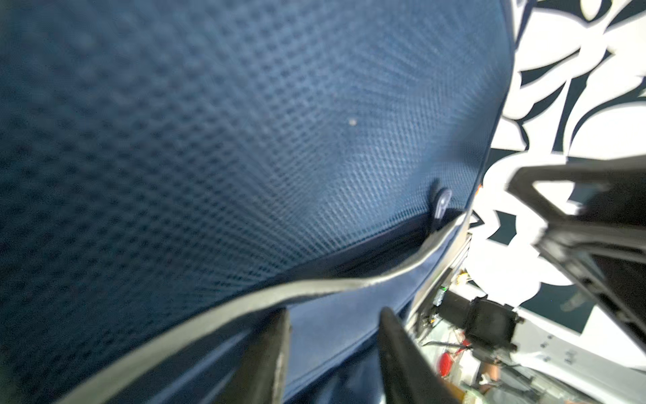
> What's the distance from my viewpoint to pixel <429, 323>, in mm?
About 494 millimetres.
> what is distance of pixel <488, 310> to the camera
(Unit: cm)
About 42.0 centimetres.
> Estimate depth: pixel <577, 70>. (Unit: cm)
About 51.8 centimetres.
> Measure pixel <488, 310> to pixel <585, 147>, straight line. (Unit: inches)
About 17.7 inches.
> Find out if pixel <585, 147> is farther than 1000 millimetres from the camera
Nope.
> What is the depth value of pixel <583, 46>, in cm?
About 50.5 centimetres.
